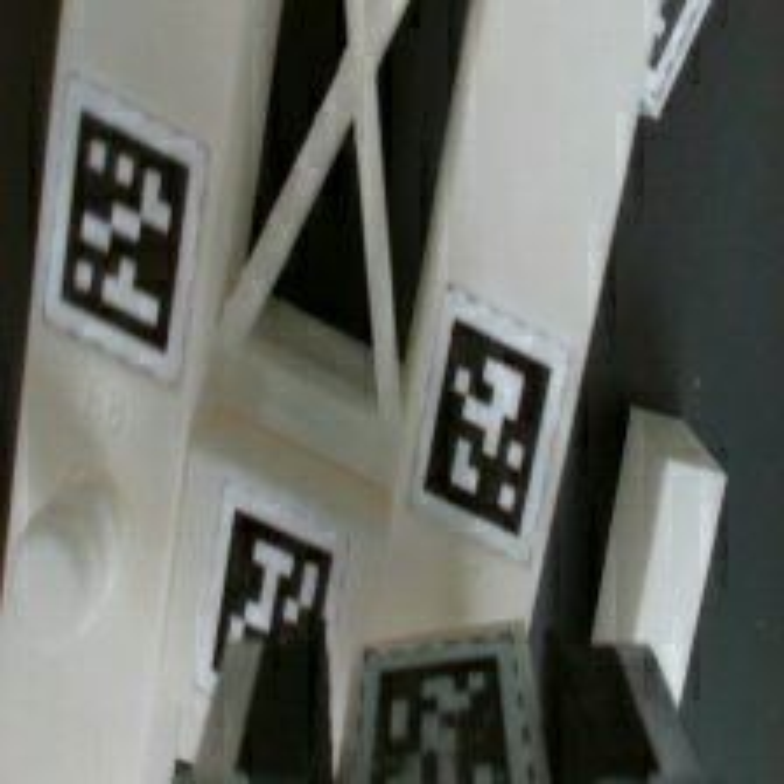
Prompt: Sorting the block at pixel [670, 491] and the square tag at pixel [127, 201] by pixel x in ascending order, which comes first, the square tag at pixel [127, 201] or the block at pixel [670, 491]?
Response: the square tag

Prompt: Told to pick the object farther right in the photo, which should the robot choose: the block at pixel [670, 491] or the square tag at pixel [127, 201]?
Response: the block

